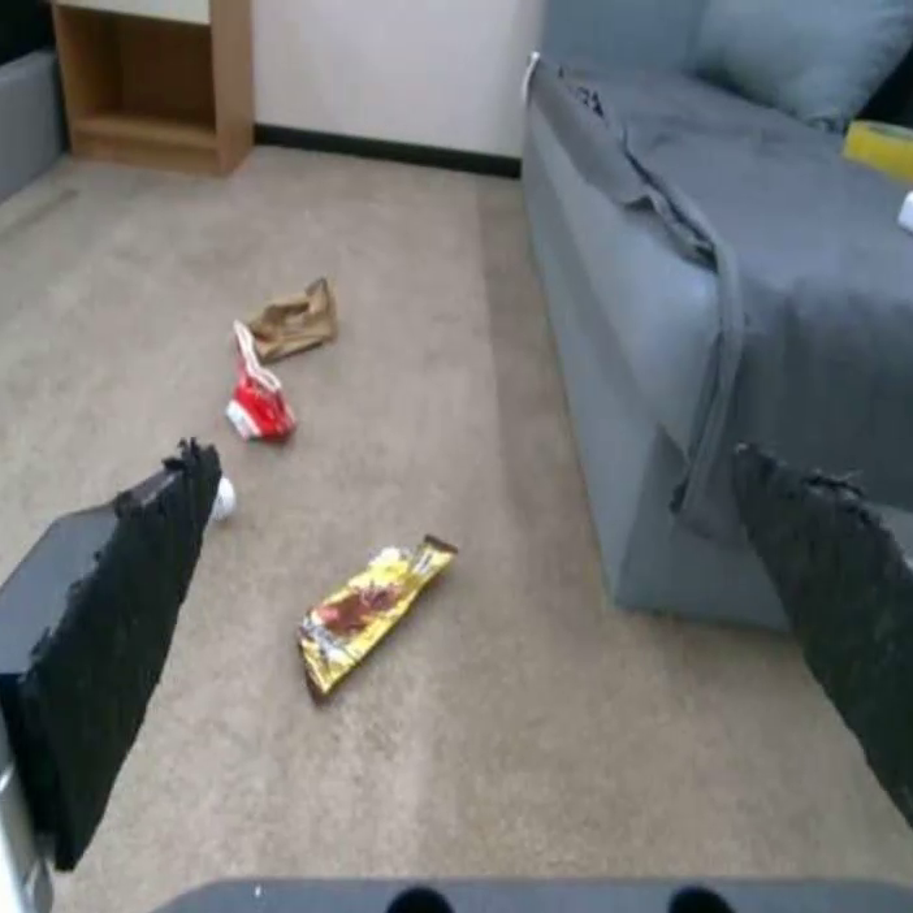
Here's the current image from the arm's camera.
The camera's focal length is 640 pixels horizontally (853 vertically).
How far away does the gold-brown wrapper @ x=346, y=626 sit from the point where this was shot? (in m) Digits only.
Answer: 0.645
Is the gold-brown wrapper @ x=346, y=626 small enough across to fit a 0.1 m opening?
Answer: Yes.
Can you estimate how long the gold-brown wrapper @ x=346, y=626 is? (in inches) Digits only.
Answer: 7.8
